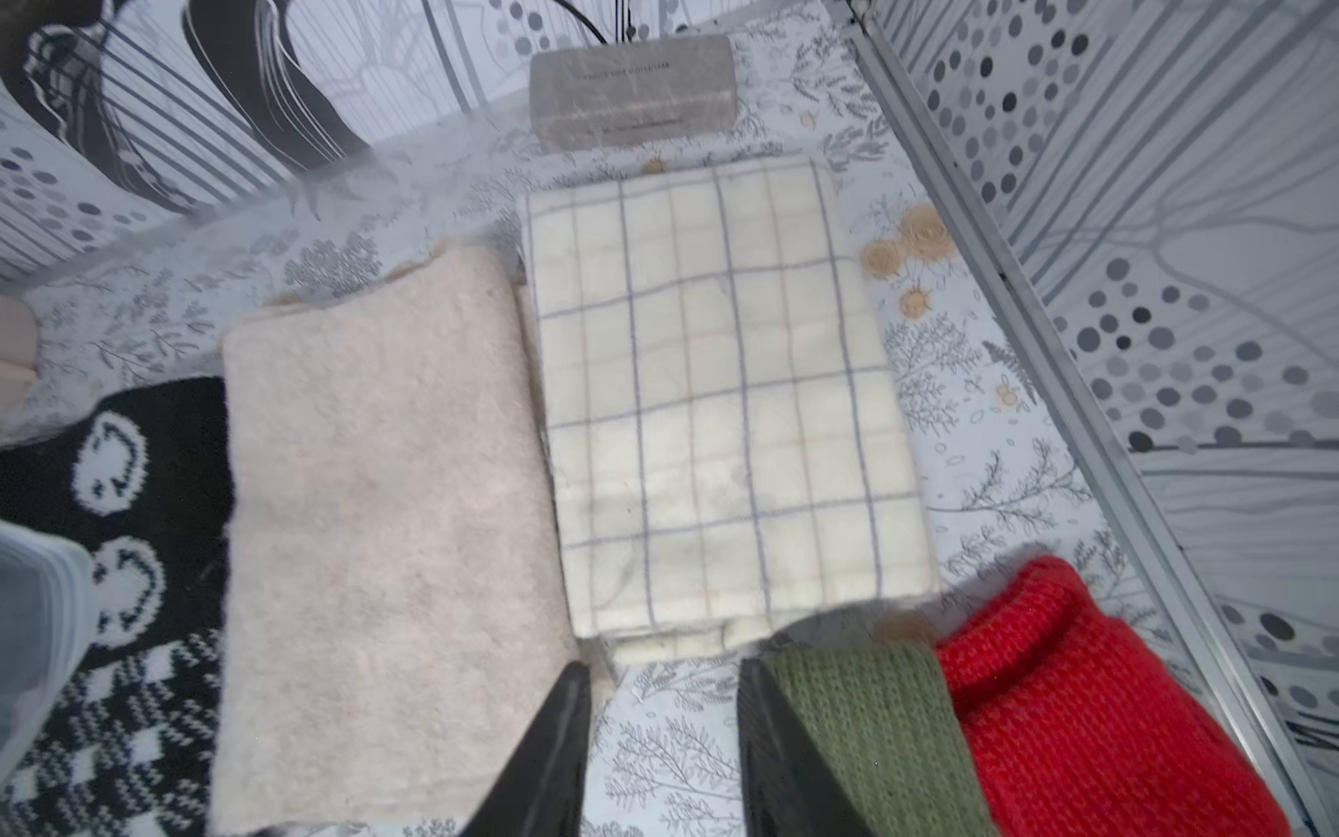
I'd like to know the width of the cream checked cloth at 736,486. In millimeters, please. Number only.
207

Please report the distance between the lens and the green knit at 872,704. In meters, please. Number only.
0.227

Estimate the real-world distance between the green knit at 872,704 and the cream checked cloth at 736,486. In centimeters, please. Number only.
11.7

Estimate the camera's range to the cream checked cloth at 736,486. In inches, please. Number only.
10.4

